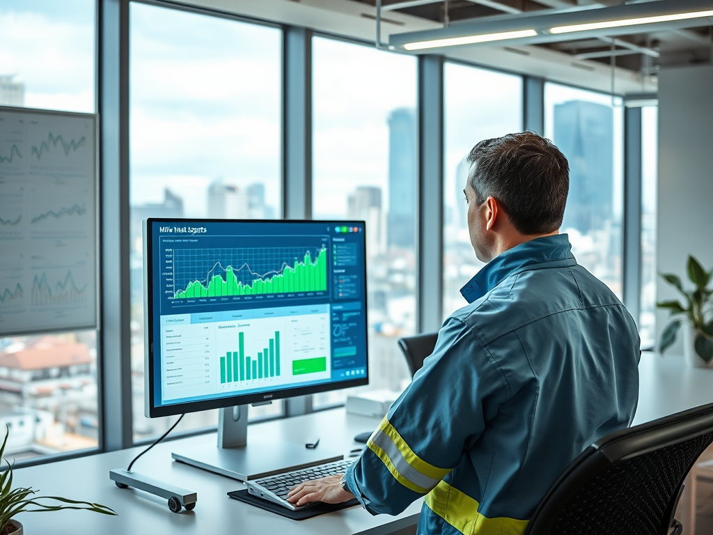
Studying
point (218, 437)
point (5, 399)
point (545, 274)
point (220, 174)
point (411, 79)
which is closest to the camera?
point (545, 274)

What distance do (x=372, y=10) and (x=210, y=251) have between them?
253 centimetres

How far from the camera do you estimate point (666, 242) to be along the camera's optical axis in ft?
18.9

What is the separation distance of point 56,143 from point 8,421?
1.20 m

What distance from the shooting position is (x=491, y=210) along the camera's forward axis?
4.74 feet

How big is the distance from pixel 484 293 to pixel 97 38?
2.62m

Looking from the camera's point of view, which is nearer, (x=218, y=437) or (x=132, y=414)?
(x=218, y=437)

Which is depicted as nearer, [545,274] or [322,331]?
[545,274]

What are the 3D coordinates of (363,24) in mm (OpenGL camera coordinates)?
(40, 1322, -4129)

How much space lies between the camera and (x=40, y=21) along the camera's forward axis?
3.27 meters

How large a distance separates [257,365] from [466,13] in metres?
3.55

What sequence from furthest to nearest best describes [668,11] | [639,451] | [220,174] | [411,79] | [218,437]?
1. [411,79]
2. [220,174]
3. [668,11]
4. [218,437]
5. [639,451]

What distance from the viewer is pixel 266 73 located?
4145mm

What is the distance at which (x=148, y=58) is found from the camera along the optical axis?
364 centimetres

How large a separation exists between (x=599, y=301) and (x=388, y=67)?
3.62 meters

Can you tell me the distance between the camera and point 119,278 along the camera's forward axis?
3.38 metres

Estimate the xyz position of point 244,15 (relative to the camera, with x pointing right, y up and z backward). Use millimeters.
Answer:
(-586, 1319, -3973)

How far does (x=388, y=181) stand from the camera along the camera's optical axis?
4.84 metres

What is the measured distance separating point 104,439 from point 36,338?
0.56 m

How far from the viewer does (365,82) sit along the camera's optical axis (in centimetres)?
464

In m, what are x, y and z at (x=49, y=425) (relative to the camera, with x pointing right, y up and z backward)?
(-1.36, -0.70, -3.37)

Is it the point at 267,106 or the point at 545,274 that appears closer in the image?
the point at 545,274

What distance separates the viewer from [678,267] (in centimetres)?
571
